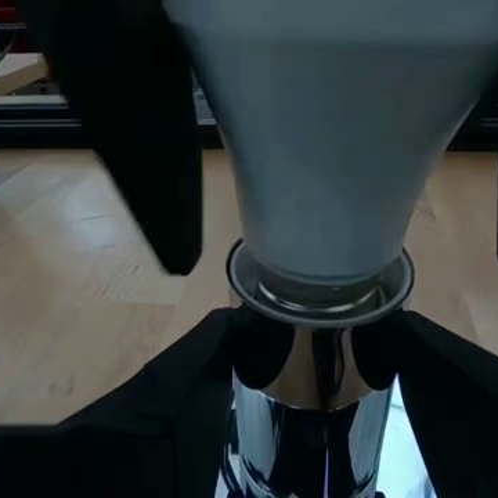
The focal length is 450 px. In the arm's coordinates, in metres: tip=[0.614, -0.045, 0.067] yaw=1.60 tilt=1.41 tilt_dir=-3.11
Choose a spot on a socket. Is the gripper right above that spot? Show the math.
Socket: pixel (310, 367)
Going straight down, the gripper lands at: (309, 471)
Offset right in the image ≈ -0.003 m
Offset up in the image ≈ -0.023 m (measured in the arm's xy plane; from this camera angle, the point appears above the landing spot)
Image right, in the arm's axes = (cos(yaw), sin(yaw)) = (cos(1.60), sin(1.60)) = (-0.029, 1.000)
Image up, in the arm's axes = (-sin(yaw), cos(yaw)) = (-1.000, -0.029)
Move = offset right × image right + offset up × image up = -0.003 × (-0.029, 1.000) + (-0.023) × (-1.000, -0.029) = (0.023, -0.002) m
New position = tip + move = (0.614, -0.045) + (0.023, -0.002) = (0.637, -0.047) m
Length of the move = √(0.023² + (-0.002)²) = 0.023 m
Lined up (within 0.02 m)? 0.023 ≥ 0.02, so no
